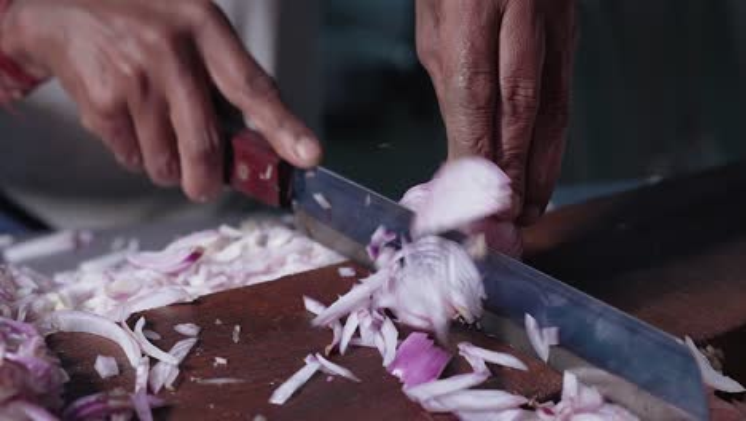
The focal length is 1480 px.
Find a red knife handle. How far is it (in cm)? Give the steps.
Pixel: (259, 169)
Edges: (233, 136), (286, 206)
Apparent size = √((286 - 233)² + (206 - 136)²) = 88 px
True size ≈ 4.2 cm
Depth = focal length · true size / apparent size = 1480 · 4.2 / 88 = 70.6 cm
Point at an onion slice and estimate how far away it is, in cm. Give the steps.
Pixel: (461, 196)
Edges: (413, 220), (506, 176)
Apparent size = √((506 - 413)² + (220 - 176)²) = 103 px
True size ≈ 4.2 cm
Depth = focal length · true size / apparent size = 1480 · 4.2 / 103 = 60.3 cm
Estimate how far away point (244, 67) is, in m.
0.73
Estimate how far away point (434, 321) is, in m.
0.59
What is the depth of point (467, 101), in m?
0.61
